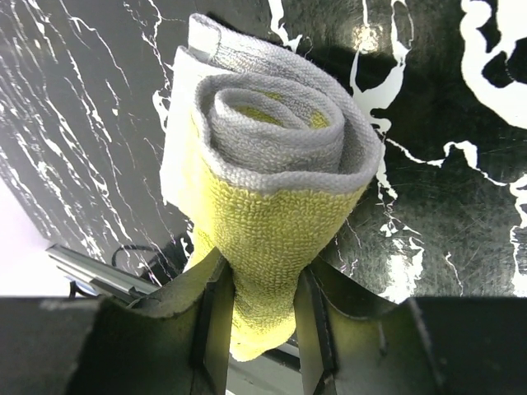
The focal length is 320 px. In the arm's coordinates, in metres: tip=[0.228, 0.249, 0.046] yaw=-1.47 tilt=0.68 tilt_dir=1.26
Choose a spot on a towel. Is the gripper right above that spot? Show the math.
Towel: pixel (272, 155)
Where the gripper would land: (303, 205)
Offset right in the image ~ 0.018 m, after correcting for the viewing angle (in raw pixels, the point is left of the landing spot)
Offset up in the image ~ 0.057 m
Image right, in the arm's axes = (cos(yaw), sin(yaw)) = (cos(-1.47), sin(-1.47)) = (0.101, -0.995)
Image up, in the arm's axes = (-sin(yaw), cos(yaw)) = (0.995, 0.101)
Move = offset right * image right + offset up * image up = 0.018 * (0.101, -0.995) + 0.057 * (0.995, 0.101) = (0.059, -0.012) m
Target = tip + move = (0.228, 0.249) + (0.059, -0.012) = (0.287, 0.237) m
Length of the move = sqrt(0.059**2 + (-0.012)**2) = 0.060 m
Lined up (within 0.02 m)? 0.060 >= 0.02, so no
